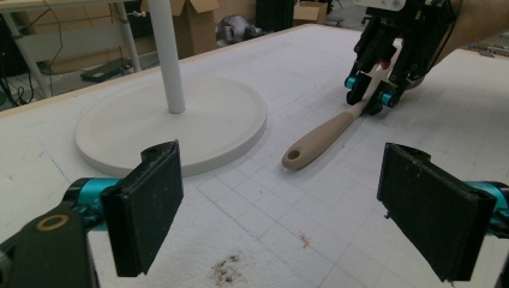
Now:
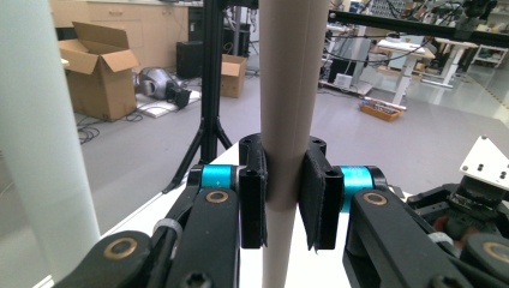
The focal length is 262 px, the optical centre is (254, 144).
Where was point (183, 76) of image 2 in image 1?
[261, 27]
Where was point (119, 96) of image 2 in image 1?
[202, 39]
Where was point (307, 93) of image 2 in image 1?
moved
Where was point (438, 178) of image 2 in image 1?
out of view
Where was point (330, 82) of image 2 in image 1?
hidden
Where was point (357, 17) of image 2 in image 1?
out of view
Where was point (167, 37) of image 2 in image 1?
out of view
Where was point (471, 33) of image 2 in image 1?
out of view
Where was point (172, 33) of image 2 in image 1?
out of view
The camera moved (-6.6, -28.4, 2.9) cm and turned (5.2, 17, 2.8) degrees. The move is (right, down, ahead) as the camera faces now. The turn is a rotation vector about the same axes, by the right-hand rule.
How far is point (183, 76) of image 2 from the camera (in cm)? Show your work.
In image 1: (261, 27)
Lens distortion: small
Corrected for the turn = (261, 27) rotated by (-5.2, -17, -2.8) degrees = (177, 52)
Parallax in y = 52 − 76 = -24 px
Pixels from centre = 52 − 144 = -92 px
Depth = (focal length × move down − pixels from centre × move ahead) ÷ parallax = (262 × (-28.4) − (-92) × 2.9) ÷ (-24) = (-7440.8 − (-266.8)) ÷ (-24) = -7174 ÷ (-24) = 298.9 cm
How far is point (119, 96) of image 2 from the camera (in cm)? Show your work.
In image 1: (202, 39)
Lens distortion: small
Corrected for the turn = (202, 39) rotated by (-5.2, -17, -2.8) degrees = (112, 61)
Parallax in y = 61 − 96 = -35 px
Pixels from centre = 61 − 144 = -83 px
Depth = (focal length × move down − pixels from centre × move ahead) ÷ parallax = (262 × (-28.4) − (-83) × 2.9) ÷ (-35) = (-7440.8 − (-240.7)) ÷ (-35) = -7200.1 ÷ (-35) = 205.7 cm
